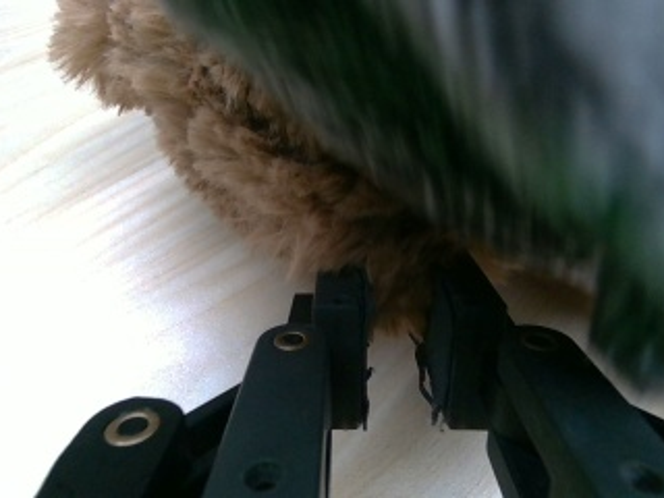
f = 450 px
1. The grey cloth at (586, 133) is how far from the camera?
2.4 inches.
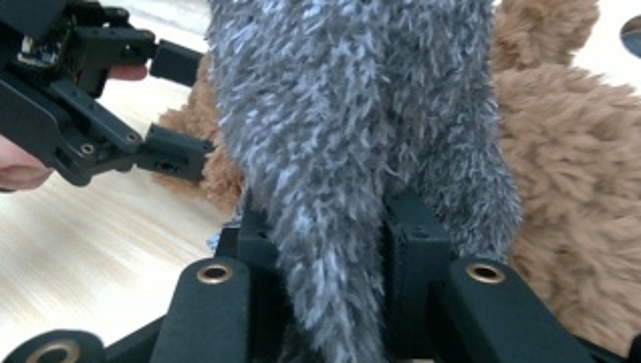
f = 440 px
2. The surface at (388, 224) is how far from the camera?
3.2 inches.
